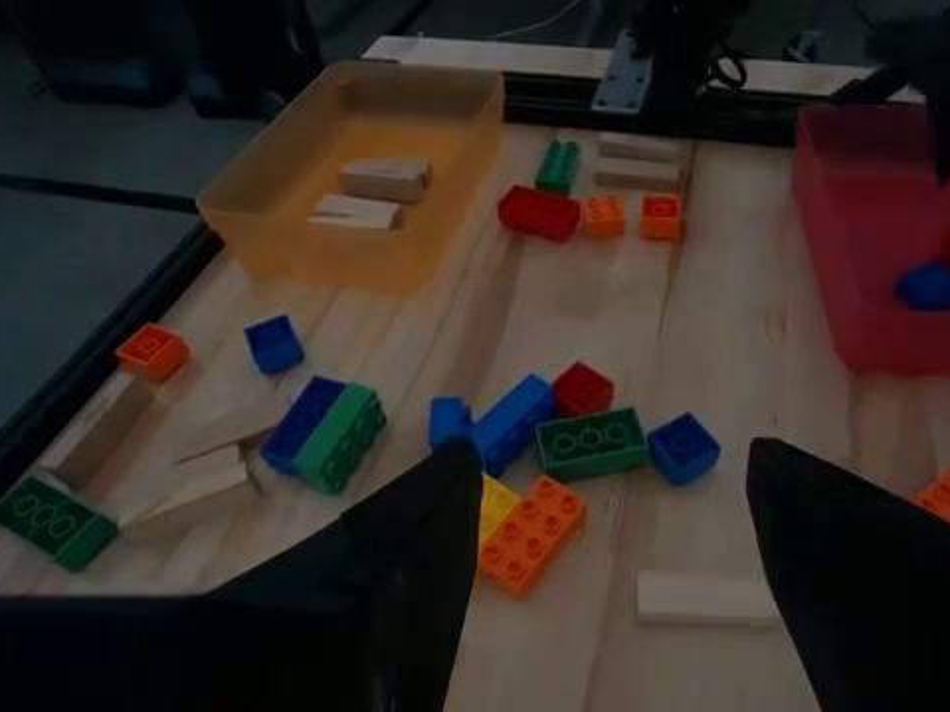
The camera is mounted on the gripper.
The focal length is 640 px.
Q: what sideways move puts the gripper in line with the blue brick at (527, 406), in millimeters?
A: Left: 34 mm
Q: How much do the fingers need to go left or right to get in line with the blue block at (685, 447), in millimeters?
A: Right: 62 mm
Q: Along the gripper's axis, how far is the blue block at (685, 447) ahead of the jaws, in millimeters?
A: About 250 mm
Q: The green block at (592, 445) within 100 mm of the fingers' ends? Reply YES or NO.
A: NO
Q: Along the gripper's pointing direction, how far is the fingertip plane from the blue brick at (527, 406), in millimeters?
A: About 266 mm
